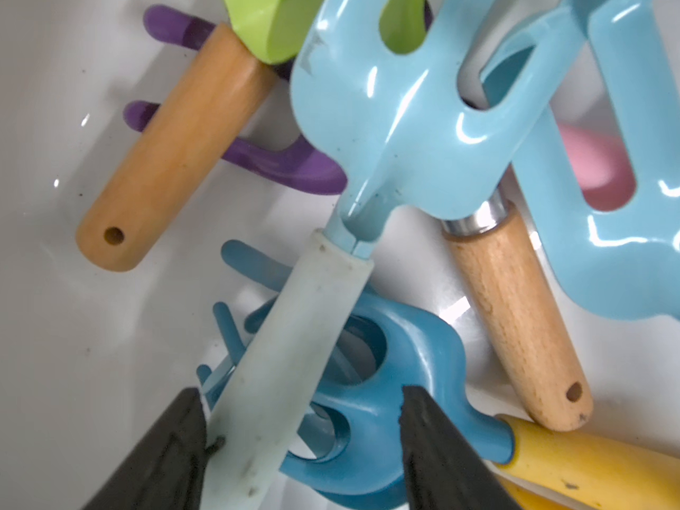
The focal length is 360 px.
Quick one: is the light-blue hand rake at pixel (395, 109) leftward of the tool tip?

no

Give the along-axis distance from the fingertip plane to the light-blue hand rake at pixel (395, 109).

Estimated 2.7 cm.

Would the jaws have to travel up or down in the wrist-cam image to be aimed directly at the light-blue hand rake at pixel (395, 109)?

That's a move up.

